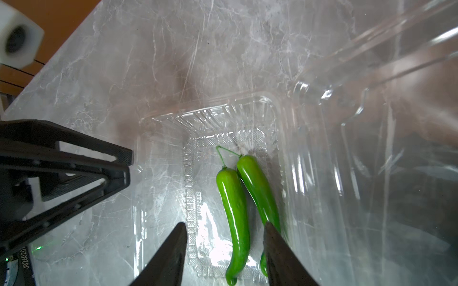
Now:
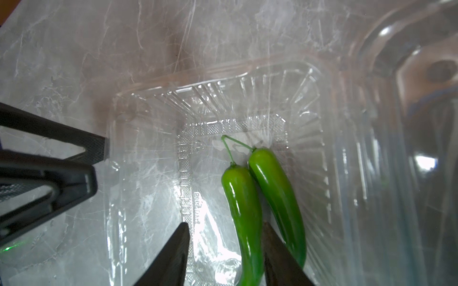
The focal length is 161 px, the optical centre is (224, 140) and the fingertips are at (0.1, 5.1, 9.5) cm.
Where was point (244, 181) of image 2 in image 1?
[233, 181]
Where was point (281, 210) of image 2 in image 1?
[262, 204]
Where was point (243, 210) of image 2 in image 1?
[232, 204]
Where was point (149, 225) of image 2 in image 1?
[161, 220]
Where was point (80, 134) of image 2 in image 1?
[114, 147]
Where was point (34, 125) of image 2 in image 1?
[82, 140]
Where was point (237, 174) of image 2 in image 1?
[228, 175]
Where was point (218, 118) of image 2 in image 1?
[215, 133]
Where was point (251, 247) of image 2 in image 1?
[239, 235]
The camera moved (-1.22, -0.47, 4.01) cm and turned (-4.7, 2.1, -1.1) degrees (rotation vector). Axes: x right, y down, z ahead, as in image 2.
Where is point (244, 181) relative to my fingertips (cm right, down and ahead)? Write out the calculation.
In image 1: (233, 181)
Lens distortion: small
Without the rotation = (233, 181) rotated by (4.7, -2.1, 1.1) degrees = (226, 167)
Parallax in x = 226 − 244 = -18 px
Pixels from centre = 226 − 224 = 2 px
Depth = (focal length × move right − pixels from centre × move ahead) ÷ parallax = (161 × (-1.22) − 2 × 4.01) ÷ (-18) = (-196.42 − 8.02) ÷ (-18) = -204.44 ÷ (-18) = 11.4 cm
Right of the camera ≈ 1.4 cm
Down from the camera ≈ 2.7 cm
Offset = (right, down, depth) − fingertips = (1.4, 2.7, 11.4) − (0.1, 5.1, 9.5) = (1.3, -2.4, 1.9) cm
Is that point where the fingertips would close? no
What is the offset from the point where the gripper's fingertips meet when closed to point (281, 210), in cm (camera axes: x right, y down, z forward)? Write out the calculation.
In image 1: (262, 204)
Lens distortion: small
Without the rotation = (262, 204) rotated by (4.7, -2.1, 1.1) degrees = (254, 189)
Parallax in x = 254 − 281 = -27 px
Pixels from centre = 254 − 224 = 30 px
Depth = (focal length × move right − pixels from centre × move ahead) ÷ parallax = (161 × (-1.22) − 30 × 4.01) ÷ (-27) = (-196.42 − 120.3) ÷ (-27) = -316.72 ÷ (-27) = 11.7 cm
Right of the camera ≈ 4.1 cm
Down from the camera ≈ 4.8 cm
Offset = (right, down, depth) − fingertips = (4.1, 4.8, 11.7) − (0.1, 5.1, 9.5) = (4.0, -0.3, 2.2) cm
Is that point where the fingertips would close? no
